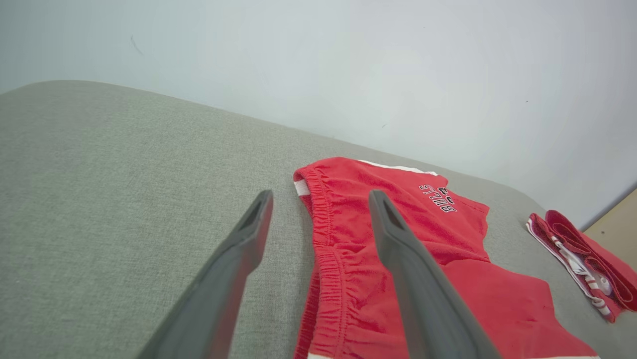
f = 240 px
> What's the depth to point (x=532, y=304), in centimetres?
22.8
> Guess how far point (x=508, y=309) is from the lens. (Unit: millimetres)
220
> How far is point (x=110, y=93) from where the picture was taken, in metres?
0.334
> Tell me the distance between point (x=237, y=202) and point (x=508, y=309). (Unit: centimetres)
27.2
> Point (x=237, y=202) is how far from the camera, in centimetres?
22.9
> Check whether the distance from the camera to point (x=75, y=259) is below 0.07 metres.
no
